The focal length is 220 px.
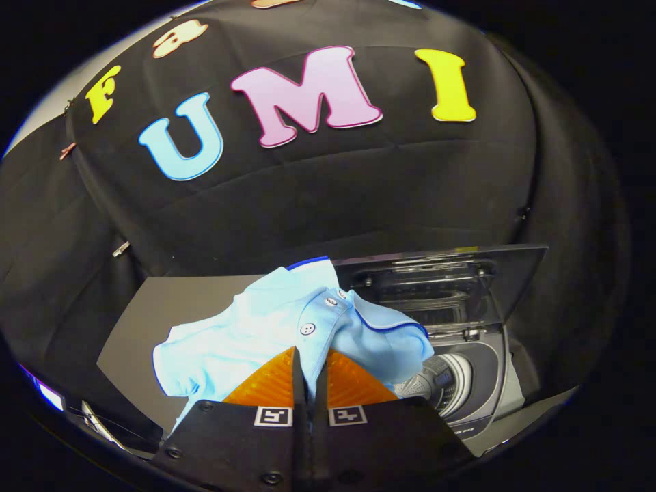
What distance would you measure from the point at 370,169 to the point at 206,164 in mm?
546

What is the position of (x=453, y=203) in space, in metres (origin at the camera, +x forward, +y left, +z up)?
(0.704, -0.466, 0.178)

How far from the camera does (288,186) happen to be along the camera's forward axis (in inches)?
27.68

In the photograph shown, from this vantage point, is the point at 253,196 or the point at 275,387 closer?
the point at 275,387

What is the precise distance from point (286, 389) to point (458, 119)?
2.613 ft

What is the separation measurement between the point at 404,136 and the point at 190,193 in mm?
776

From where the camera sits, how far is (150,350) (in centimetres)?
24.5

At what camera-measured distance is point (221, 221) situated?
31.25 inches

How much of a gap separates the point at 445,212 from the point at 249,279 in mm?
729

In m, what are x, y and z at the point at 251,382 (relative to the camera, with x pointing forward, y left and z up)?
(0.085, 0.037, -0.079)

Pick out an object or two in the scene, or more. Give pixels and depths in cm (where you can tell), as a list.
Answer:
- light blue polo shirt [251,328]
- grey tabletop [156,321]: 29.8 cm
- small top-loading washing machine [477,383]

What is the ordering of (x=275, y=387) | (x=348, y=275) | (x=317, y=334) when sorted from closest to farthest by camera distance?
(x=275, y=387) < (x=317, y=334) < (x=348, y=275)

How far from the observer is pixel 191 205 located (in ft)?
2.39

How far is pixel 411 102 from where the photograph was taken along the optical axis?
1.543 feet

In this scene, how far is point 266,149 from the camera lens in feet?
1.97

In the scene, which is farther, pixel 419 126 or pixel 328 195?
pixel 328 195

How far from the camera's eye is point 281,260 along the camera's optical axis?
961 mm

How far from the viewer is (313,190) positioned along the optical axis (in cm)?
71.4
